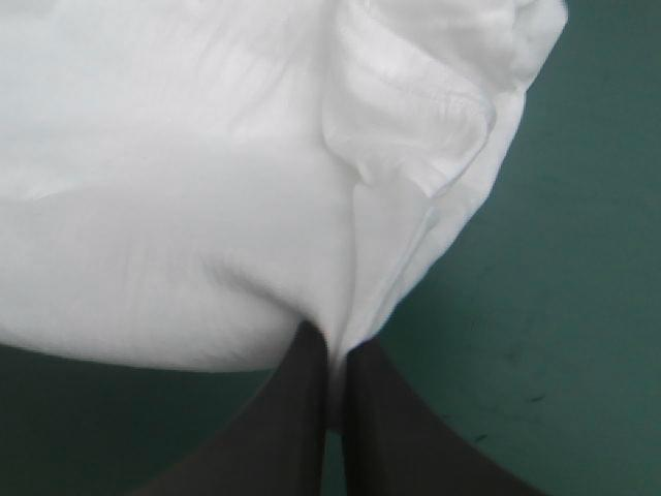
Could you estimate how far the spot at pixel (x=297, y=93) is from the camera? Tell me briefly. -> It's 24.2 cm away.
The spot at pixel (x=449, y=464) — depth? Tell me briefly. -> The camera is 6.6 cm from the spot at pixel (x=449, y=464).
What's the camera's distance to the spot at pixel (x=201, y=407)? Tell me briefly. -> The camera is 26.6 cm from the spot at pixel (x=201, y=407).
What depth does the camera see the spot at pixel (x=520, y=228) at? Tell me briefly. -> Estimated at 25.3 cm.
